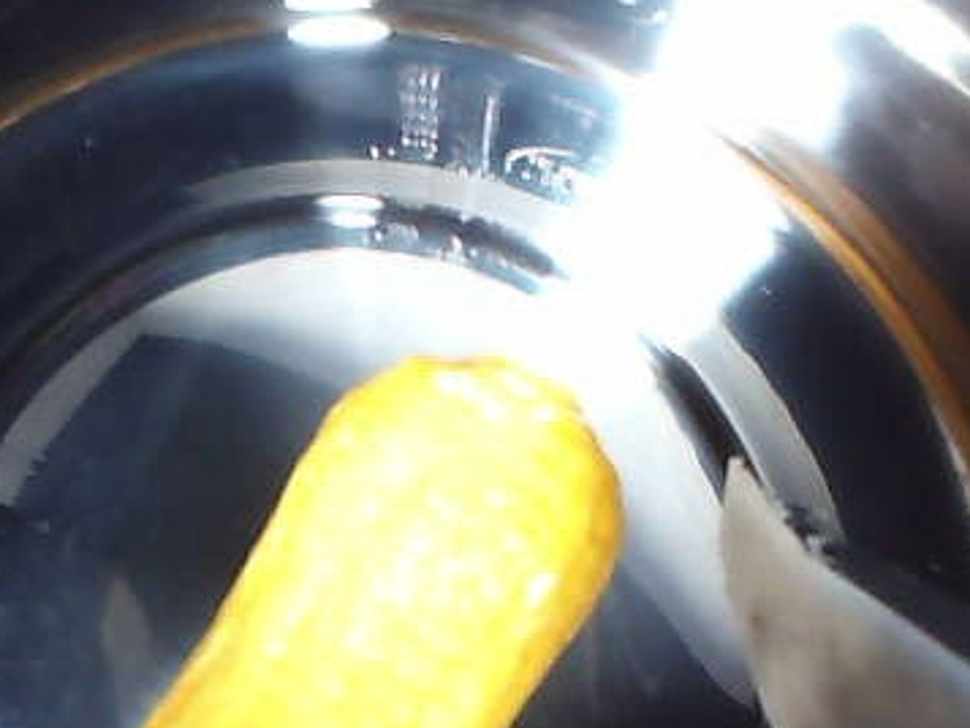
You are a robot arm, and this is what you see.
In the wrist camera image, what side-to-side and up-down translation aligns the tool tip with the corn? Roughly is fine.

right: 1 cm and down: 2 cm

